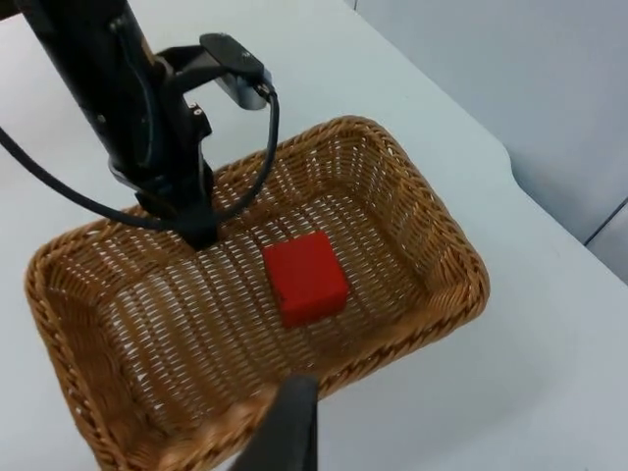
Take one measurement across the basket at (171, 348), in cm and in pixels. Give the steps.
True size ≈ 32.1 cm
Endpoints: (60, 383), (450, 216)
Size in pixels = √((450 − 60)² + (383 − 216)²) = 424 px
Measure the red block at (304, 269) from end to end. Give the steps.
True size ≈ 7.2 cm
Endpoints: (294, 239), (320, 318)
Size in pixels = √((320 − 294)² + (318 − 239)²) = 83 px
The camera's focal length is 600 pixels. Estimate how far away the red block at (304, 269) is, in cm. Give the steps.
Distance = focal length × true size ÷ size in pixels = 600 × 7.2 ÷ 83 = 52.0 cm
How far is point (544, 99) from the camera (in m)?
0.594
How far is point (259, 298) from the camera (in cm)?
53.7
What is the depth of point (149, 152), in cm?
36.8
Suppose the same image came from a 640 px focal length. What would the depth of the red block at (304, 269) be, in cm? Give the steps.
Distance = focal length × true size ÷ size in pixels = 640 × 7.2 ÷ 83 = 55.5 cm
